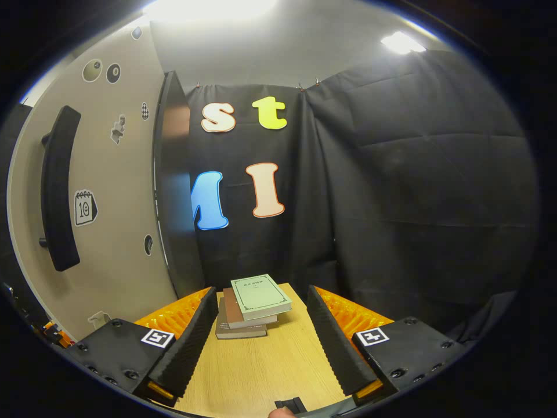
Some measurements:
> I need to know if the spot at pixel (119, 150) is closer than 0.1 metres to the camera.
no
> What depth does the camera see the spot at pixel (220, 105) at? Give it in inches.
30.8 inches
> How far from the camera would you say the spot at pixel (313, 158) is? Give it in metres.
0.847 metres
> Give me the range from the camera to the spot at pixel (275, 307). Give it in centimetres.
49.9 centimetres
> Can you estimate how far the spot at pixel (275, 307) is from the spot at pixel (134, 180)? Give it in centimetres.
53.6 centimetres
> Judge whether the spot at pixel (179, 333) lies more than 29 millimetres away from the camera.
yes
